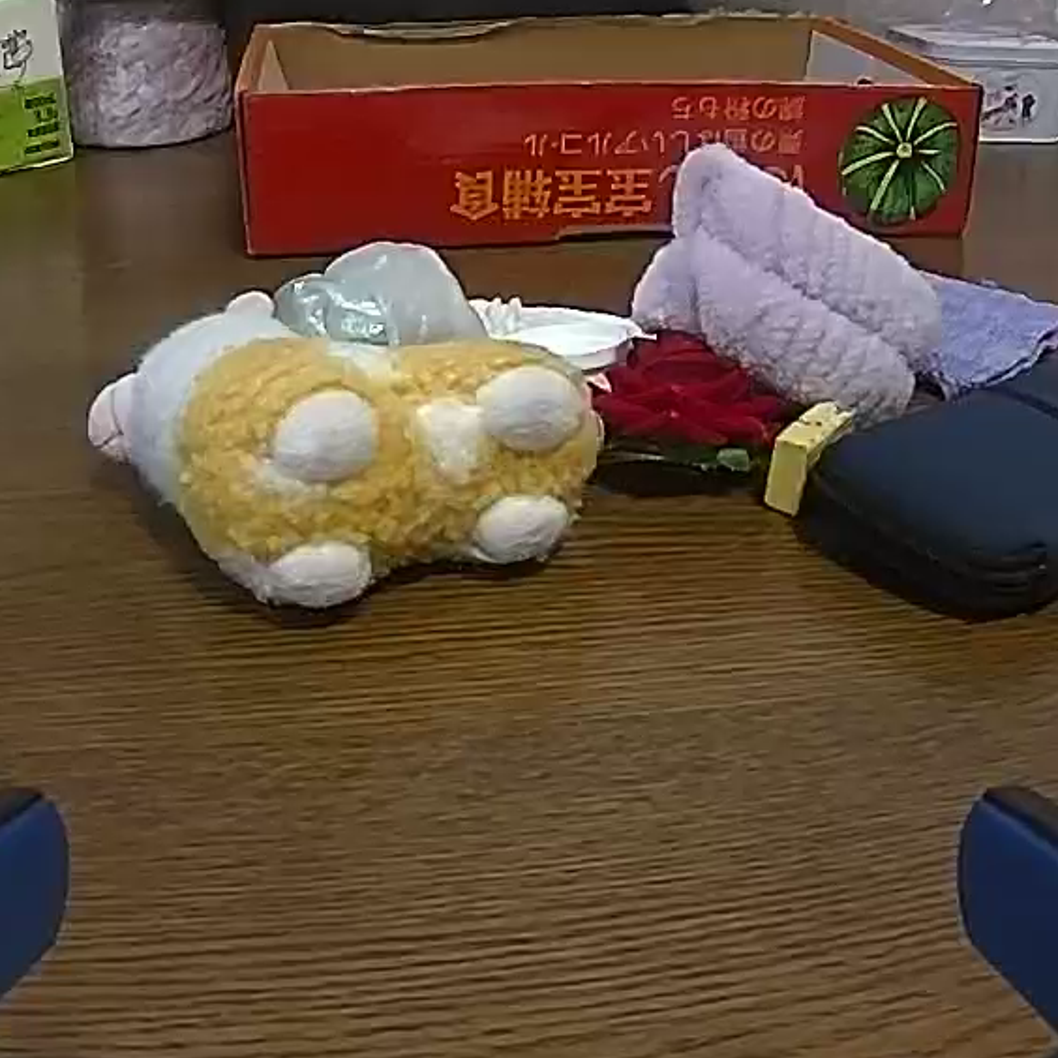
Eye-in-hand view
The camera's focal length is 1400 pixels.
the yellow plush toy at (317,469)-the lilac towel at (818,310) closer to camera: the yellow plush toy
true width of the lilac towel at (818,310): 5.0 centimetres
grip width for the yellow plush toy at (317,469): 6.2 centimetres
the red cardboard box at (516,132) camera distance: 57.1 centimetres
